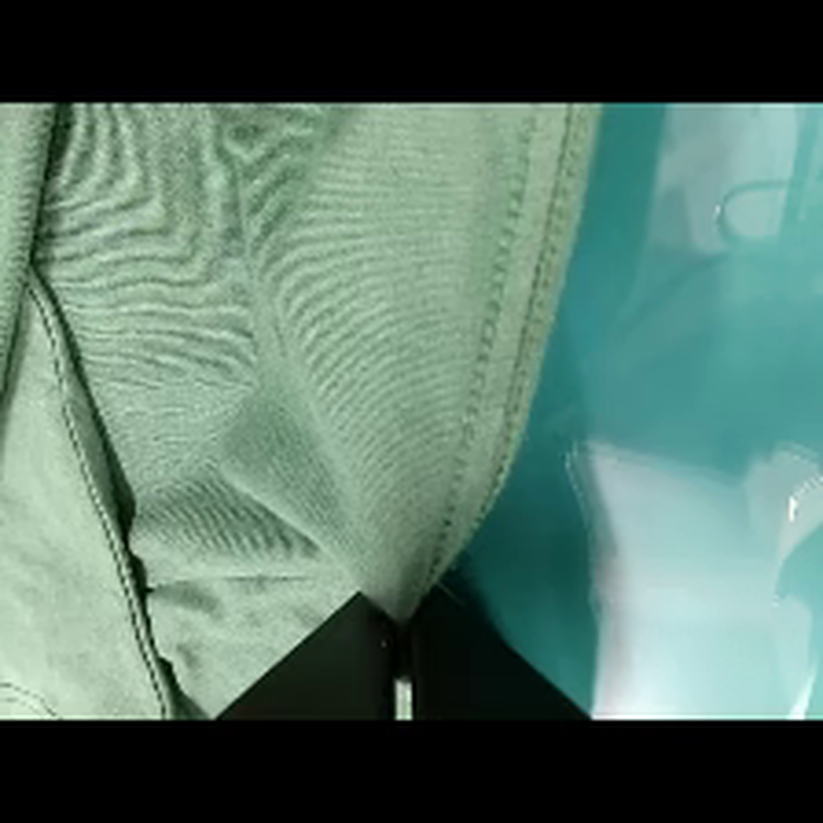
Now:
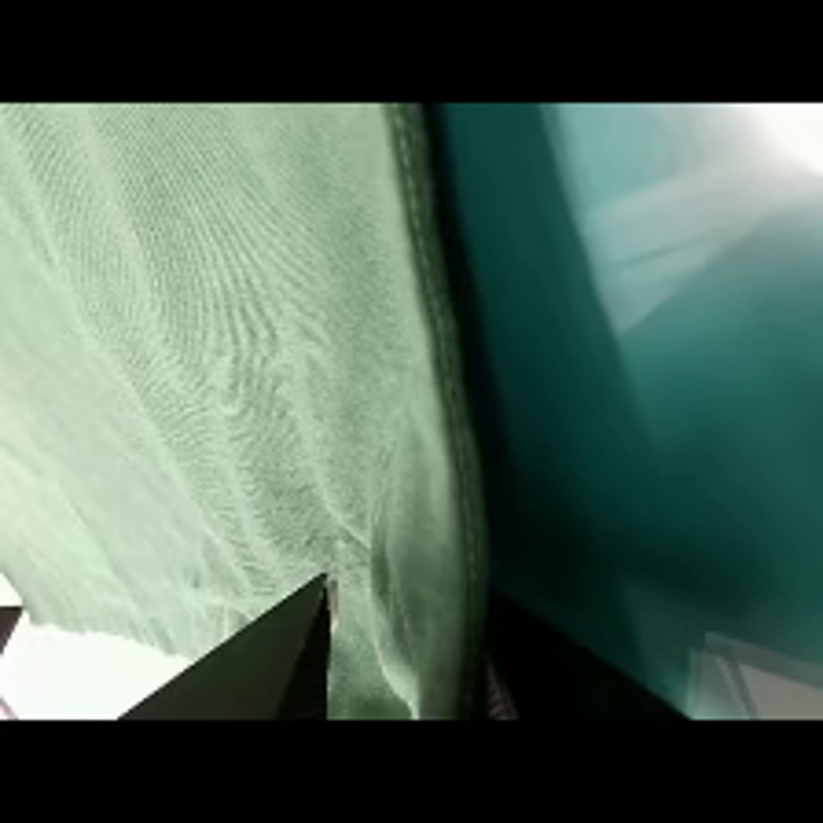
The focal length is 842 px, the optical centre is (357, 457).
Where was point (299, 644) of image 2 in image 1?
on the gripper
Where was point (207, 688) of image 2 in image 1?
on the gripper
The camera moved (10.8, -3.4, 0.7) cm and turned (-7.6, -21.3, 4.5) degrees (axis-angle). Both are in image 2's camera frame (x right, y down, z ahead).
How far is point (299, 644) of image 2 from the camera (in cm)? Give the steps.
Same point in image 1: it moves with the camera, so can't triangulate
Depth by eye ≈ 13.1 cm
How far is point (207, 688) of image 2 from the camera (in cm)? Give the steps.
Same point in image 1: it moves with the camera, so can't triangulate
Depth by eye ≈ 11.5 cm
